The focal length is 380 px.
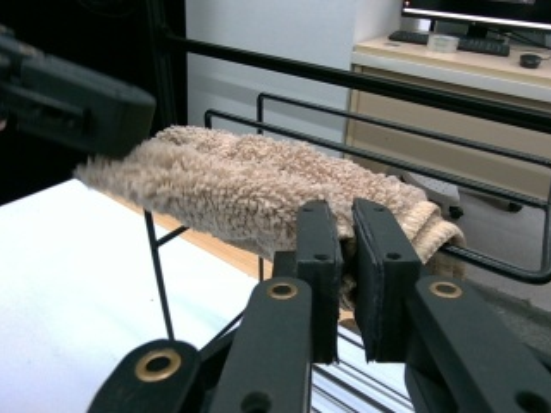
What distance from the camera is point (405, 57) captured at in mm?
1208

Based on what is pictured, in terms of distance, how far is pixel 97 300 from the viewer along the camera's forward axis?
452 mm

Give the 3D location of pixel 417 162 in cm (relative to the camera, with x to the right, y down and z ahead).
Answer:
(53.9, -16.7, 137.4)

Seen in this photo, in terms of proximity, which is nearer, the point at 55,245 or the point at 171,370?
the point at 171,370

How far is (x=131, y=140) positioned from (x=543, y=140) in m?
1.306

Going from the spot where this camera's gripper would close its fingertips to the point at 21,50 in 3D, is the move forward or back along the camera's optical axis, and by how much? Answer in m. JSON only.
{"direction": "forward", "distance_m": 0.024}

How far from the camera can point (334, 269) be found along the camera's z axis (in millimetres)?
75

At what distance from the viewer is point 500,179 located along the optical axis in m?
1.216

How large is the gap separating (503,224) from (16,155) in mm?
2088

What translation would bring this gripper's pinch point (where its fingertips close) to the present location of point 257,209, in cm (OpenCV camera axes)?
(-2.5, -0.6, 2.1)

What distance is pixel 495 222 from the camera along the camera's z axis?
1671 mm

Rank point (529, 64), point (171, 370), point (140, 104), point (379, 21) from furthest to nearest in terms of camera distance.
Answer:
point (379, 21) > point (529, 64) > point (140, 104) > point (171, 370)

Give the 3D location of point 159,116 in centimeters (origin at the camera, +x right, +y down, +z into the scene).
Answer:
(-48.7, -38.3, 162.8)

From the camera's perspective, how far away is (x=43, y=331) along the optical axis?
0.415m

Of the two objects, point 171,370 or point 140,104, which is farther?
point 140,104

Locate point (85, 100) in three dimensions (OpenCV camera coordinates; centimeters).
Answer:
(-6.3, -3.5, 13.0)

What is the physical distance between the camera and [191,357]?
0.185 feet

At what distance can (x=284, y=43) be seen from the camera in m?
1.456

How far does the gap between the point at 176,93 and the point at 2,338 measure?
148.1 cm

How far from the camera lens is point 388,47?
1.275m

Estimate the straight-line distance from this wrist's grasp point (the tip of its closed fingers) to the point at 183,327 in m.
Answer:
0.352

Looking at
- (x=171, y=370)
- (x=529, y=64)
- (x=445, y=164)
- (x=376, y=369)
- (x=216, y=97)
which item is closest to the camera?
(x=171, y=370)

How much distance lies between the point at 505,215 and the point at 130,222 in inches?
68.89

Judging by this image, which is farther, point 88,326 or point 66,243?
point 66,243

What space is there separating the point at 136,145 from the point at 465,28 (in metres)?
1.777

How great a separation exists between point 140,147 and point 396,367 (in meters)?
0.342

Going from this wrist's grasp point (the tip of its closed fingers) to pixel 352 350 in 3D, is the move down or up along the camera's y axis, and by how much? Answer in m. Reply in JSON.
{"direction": "down", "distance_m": 0.146}
